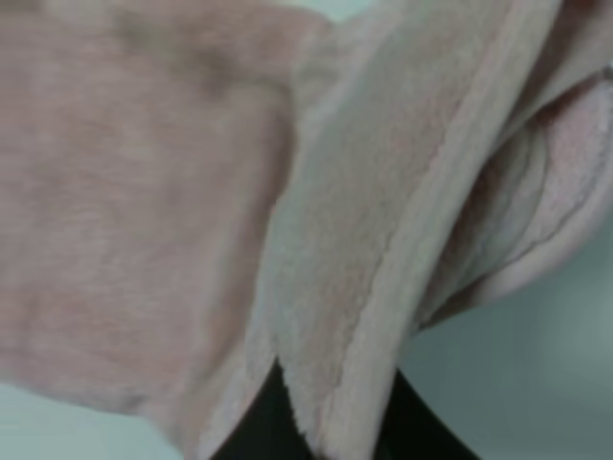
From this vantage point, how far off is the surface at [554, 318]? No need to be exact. 28 cm
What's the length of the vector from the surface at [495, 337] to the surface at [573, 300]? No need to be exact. 4 cm
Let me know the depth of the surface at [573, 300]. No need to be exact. 28 cm
